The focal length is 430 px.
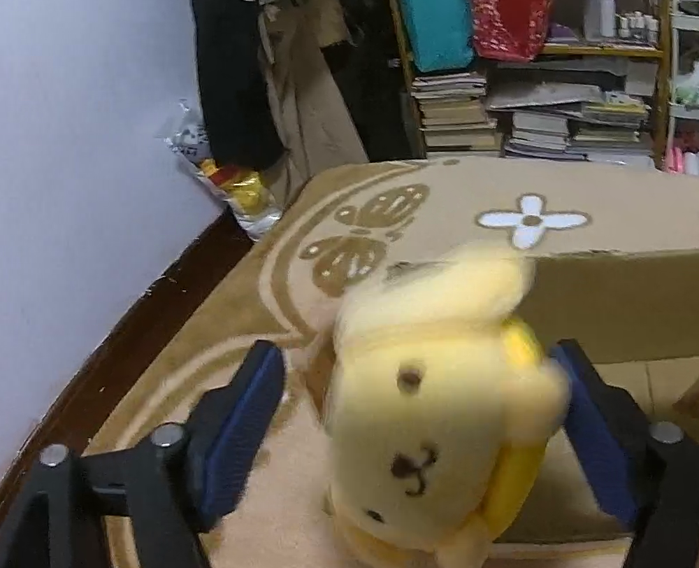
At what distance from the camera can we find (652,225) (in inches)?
13.95

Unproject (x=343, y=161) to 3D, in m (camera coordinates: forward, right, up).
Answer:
(1.164, -0.021, 0.336)

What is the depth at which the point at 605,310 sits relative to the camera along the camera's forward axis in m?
0.23

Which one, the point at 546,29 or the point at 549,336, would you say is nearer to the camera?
the point at 549,336

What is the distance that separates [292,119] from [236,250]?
499mm

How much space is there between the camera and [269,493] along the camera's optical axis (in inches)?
11.05

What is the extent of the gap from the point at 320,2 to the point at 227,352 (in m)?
0.93

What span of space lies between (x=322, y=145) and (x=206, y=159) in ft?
1.06

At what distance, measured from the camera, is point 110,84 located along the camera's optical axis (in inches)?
35.96

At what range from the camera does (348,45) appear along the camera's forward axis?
41.02 inches

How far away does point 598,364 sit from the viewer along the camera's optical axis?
26.7 centimetres

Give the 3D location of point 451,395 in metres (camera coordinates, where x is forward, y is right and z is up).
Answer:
(0.092, 0.022, -0.025)

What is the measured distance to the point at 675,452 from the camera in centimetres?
5.9

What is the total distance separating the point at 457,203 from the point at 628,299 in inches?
10.88

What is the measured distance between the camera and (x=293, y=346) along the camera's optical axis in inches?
15.32

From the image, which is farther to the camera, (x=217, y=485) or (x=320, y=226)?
(x=320, y=226)

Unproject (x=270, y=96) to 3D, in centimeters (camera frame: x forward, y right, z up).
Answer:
(101.3, -21.4, 46.8)

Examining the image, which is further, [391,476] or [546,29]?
[546,29]

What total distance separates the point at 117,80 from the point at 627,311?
118.6cm

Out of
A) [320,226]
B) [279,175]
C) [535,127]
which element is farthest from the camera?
[279,175]

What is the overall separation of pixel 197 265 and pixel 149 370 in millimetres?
917

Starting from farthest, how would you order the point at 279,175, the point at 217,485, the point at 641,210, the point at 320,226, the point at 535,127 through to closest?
the point at 279,175, the point at 535,127, the point at 320,226, the point at 641,210, the point at 217,485

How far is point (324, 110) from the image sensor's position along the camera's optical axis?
1.07 m
